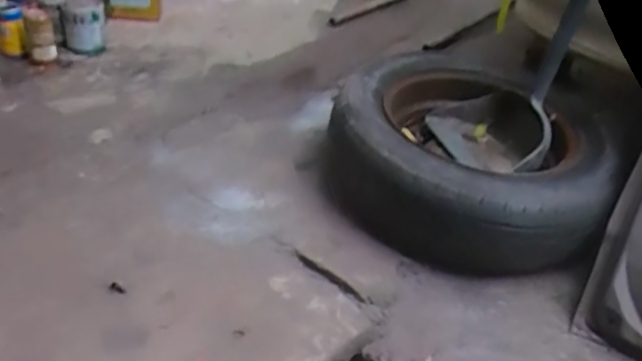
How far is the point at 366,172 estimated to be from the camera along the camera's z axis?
1166 millimetres

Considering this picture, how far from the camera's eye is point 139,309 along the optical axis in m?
0.97

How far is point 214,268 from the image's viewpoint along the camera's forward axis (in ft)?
3.46

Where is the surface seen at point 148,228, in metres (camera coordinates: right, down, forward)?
(-0.320, 0.088, 1.155)

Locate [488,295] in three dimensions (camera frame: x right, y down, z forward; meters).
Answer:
(0.306, 0.211, 1.141)

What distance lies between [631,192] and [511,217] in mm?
225

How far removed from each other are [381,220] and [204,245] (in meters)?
0.32

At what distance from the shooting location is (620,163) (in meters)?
1.17

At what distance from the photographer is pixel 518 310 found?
111.8 cm

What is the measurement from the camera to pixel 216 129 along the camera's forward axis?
136.9 centimetres

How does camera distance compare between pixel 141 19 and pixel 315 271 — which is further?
pixel 141 19

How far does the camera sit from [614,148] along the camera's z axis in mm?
1206

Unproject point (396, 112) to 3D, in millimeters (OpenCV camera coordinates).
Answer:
(163, -148, 1354)

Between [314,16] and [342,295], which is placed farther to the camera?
[314,16]

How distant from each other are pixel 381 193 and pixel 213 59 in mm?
810

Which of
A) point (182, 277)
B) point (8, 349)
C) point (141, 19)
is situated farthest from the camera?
point (141, 19)

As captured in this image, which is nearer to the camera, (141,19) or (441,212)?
(441,212)

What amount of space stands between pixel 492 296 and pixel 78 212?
31.00 inches

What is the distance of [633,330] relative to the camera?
102.5 cm

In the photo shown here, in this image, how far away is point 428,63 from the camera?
142.1 cm

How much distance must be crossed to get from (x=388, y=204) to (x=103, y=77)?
34.01 inches

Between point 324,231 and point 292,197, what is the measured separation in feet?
0.36

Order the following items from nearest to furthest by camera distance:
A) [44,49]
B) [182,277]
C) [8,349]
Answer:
[8,349] → [182,277] → [44,49]
